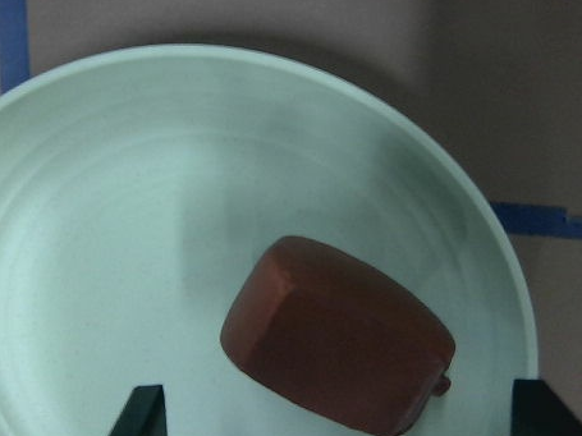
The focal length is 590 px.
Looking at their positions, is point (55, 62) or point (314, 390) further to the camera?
point (55, 62)

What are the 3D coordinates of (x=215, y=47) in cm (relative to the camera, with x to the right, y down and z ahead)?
(-1.9, -4.4, 15.1)

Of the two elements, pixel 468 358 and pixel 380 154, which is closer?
pixel 380 154

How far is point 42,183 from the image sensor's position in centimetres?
18.1

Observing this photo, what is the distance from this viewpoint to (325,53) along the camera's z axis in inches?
6.98

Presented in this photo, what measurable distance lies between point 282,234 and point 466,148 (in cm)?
6.3

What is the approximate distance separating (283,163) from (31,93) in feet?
0.239

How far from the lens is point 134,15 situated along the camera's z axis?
0.176m

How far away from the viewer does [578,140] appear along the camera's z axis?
181 mm

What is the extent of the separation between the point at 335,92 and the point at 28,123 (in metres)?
0.086

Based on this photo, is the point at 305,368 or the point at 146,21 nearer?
the point at 305,368

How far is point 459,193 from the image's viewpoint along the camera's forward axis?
6.39 inches

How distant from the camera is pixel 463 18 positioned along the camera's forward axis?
173 millimetres

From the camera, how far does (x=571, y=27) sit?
0.564 feet

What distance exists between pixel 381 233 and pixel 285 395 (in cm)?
5.7

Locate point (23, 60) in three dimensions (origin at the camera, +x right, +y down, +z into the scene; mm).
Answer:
(-83, -49, 182)

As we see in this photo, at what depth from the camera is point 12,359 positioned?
20.3 cm

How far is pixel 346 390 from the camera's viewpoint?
0.158m

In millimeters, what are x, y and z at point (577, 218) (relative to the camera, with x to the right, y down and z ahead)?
(91, 0, 189)

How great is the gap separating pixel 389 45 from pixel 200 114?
6.0 centimetres

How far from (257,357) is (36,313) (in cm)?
8.9
